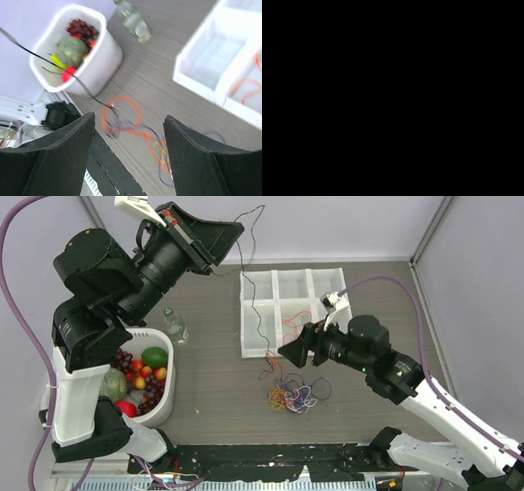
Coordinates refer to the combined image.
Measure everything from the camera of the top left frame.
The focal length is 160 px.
How much farther forward along the approach axis is the bottle seen at column 133, row 18 than the fingertips, in centimetres? Reply in plain English. The fingertips would draw level with the bottle seen at column 133, row 18 after a forward move of 40.2 centimetres.
The distance from the gripper fingertips to the bin seen at column 102, row 61 is what, in centimetres? Reply in plain English. From the fingertips, the distance to the bin seen at column 102, row 61 comes to 38.0 centimetres.
Sideways, where's the bottle seen at column 133, row 18 compared to the fingertips, in centimetres? Reply in plain English. Compared with the fingertips, the bottle seen at column 133, row 18 sits off to the side by 0.6 centimetres to the right.
